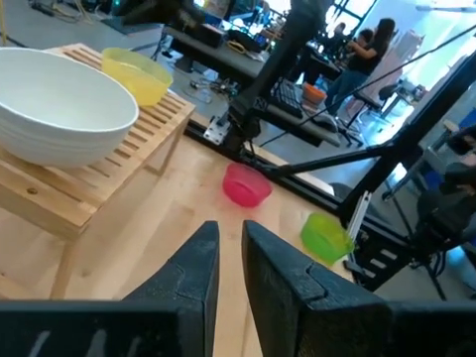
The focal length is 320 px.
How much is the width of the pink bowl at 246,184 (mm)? 111 mm
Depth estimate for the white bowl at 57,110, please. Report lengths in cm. 35.6 cm
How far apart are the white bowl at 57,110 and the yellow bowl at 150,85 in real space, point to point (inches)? 7.1 in
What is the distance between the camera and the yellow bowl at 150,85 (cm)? 50.1 cm
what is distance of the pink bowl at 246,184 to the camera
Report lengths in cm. 74.7 cm
